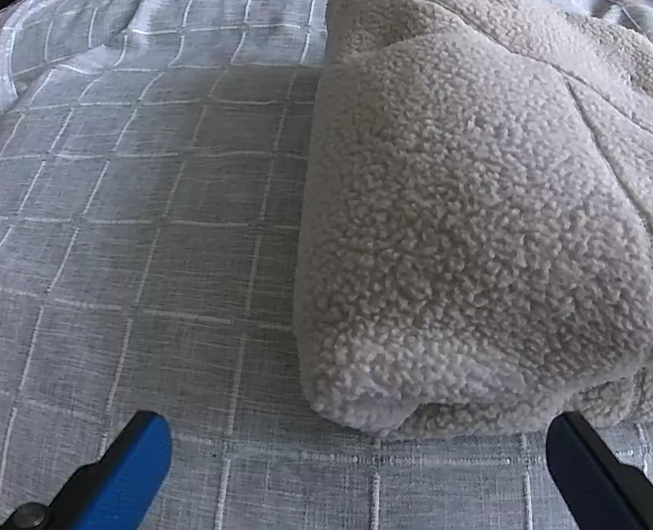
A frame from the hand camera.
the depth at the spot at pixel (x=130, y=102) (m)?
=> 0.364 m
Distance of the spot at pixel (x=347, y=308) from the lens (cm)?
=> 15.3 cm
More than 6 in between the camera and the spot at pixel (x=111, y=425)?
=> Yes
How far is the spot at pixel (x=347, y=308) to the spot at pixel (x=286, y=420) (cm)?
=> 7.5 cm
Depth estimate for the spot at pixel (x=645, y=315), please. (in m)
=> 0.125 m
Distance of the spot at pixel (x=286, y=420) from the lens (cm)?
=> 19.8 cm
